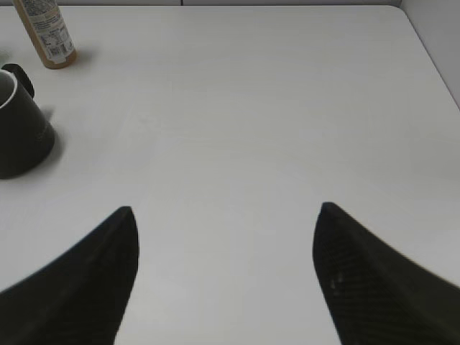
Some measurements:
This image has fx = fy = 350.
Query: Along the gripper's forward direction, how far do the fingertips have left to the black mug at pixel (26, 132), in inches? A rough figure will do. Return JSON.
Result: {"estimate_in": 10}
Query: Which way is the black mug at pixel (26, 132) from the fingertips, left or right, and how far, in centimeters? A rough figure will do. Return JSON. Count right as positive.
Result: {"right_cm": -21}
